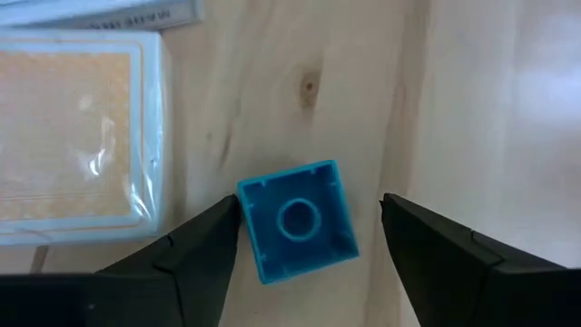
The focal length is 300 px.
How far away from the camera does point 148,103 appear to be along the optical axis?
0.100m

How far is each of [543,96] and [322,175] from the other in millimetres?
124

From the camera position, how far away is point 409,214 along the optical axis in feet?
0.286

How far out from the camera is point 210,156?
0.123 metres

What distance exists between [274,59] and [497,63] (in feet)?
0.355

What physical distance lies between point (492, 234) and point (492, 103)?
0.062 metres

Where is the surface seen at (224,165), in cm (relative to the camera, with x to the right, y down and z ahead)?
(-2.7, 0.1, 12.4)

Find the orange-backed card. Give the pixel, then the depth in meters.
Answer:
(71,136), 0.095 meters

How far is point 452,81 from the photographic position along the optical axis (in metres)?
0.139

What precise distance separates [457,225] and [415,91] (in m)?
0.077

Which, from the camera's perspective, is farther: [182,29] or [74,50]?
[182,29]

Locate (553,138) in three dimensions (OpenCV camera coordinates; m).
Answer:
(0.130, -0.012, 0.145)

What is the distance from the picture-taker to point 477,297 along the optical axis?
0.201 feet

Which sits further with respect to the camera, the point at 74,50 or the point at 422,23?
the point at 422,23

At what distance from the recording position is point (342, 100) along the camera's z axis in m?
0.132

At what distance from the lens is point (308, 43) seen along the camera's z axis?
0.132 metres

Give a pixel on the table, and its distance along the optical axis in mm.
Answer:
(472,108), 140 mm

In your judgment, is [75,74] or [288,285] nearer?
[75,74]

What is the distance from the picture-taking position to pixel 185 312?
6.3cm
